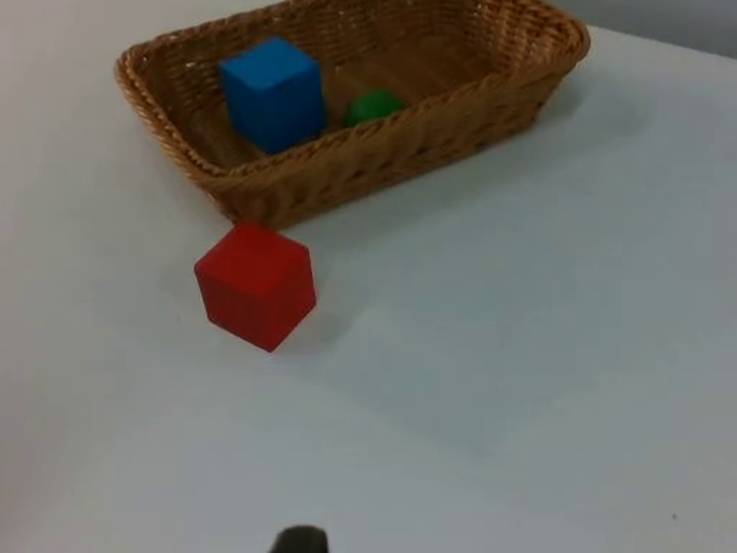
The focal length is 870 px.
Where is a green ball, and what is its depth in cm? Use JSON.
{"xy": [379, 102], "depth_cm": 59.8}
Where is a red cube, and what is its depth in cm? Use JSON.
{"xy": [255, 278], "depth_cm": 48.9}
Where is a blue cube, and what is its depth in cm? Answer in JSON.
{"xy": [271, 84], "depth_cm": 58.5}
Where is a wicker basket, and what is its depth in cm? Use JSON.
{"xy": [475, 52], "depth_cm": 69.8}
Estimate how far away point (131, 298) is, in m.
0.557
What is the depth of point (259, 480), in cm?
46.5
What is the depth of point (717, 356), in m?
0.502
